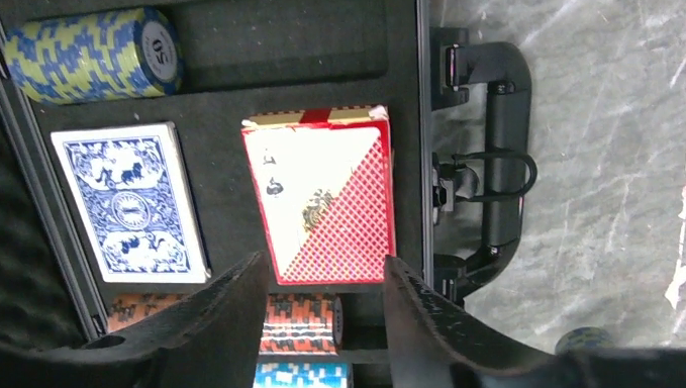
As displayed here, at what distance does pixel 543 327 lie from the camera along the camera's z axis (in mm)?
299

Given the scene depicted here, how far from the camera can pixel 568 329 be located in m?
0.297

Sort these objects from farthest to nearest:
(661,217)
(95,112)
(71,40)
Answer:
(661,217), (95,112), (71,40)

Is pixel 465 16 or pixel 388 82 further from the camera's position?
pixel 465 16

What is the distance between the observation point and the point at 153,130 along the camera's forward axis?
216mm

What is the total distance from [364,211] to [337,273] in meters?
0.039

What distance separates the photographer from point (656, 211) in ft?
0.855

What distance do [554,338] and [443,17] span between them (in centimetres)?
22.8

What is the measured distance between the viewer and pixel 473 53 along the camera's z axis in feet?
0.677

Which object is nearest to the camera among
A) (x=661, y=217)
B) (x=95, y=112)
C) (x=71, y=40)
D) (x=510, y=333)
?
(x=71, y=40)

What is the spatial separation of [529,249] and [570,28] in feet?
0.431

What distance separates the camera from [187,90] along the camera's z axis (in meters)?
0.226

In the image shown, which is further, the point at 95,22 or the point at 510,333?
the point at 510,333

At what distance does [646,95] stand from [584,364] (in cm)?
26.2

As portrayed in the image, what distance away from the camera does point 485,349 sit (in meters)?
0.070

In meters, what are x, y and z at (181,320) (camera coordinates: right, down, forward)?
(-0.032, 0.025, 0.086)

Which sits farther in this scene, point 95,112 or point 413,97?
point 95,112

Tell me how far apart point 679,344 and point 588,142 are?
164mm

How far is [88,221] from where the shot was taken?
0.240 meters

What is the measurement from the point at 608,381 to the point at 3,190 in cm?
30.0

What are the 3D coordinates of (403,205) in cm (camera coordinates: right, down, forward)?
(3.1, 0.6, 22.1)

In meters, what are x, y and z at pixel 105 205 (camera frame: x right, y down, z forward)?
(-0.128, 0.006, 0.234)

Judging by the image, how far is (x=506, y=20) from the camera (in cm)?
23.4
